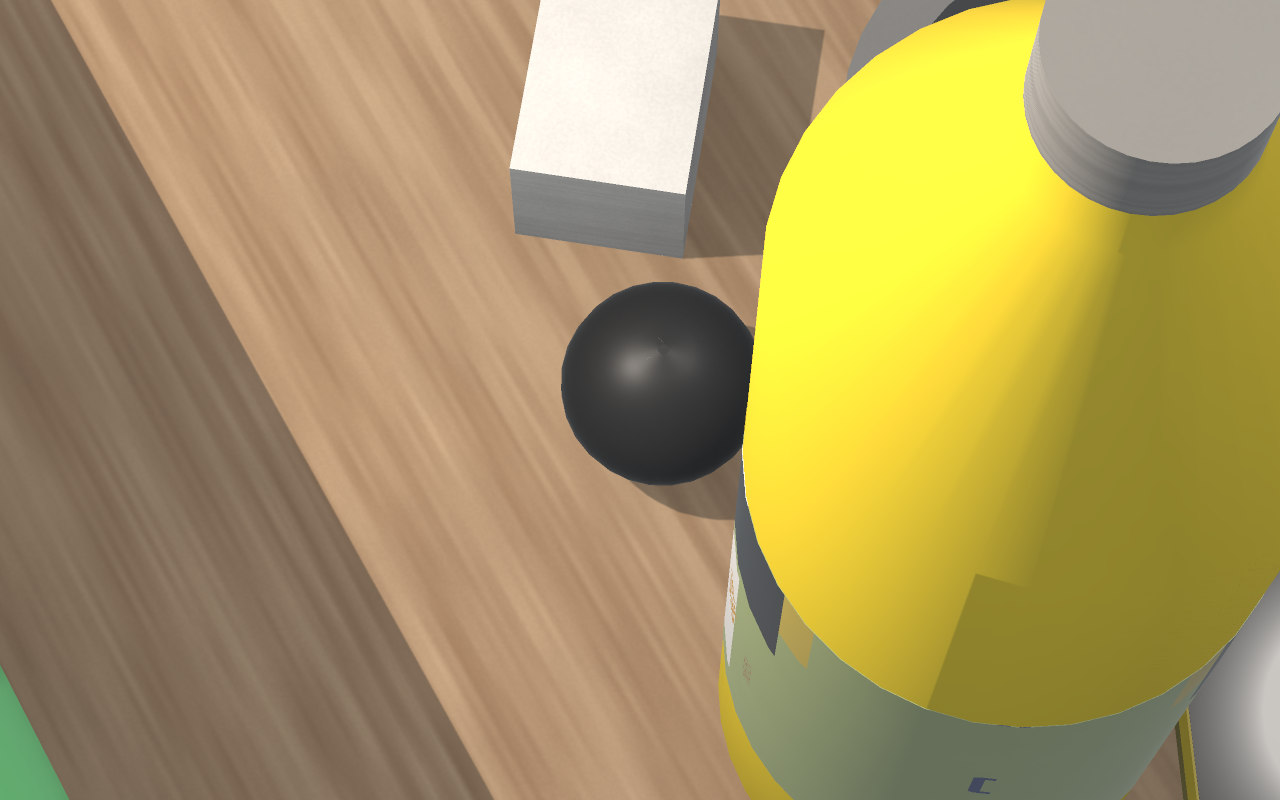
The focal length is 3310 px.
Q1. Can you tell how far the block at <614, 122> is from the camera?
A1. ~67.7 centimeters

Q2. Can you tell how far the bottle at <1010, 406> is from the camera?
A2. ~42.2 centimeters

Q3. Can you tell how far the spot at pixel <1247, 672> is from the camera?
A3. ~66.8 centimeters

Q4. Can you tell how far the ball at <659, 383> is from the camera?
A4. ~65.4 centimeters

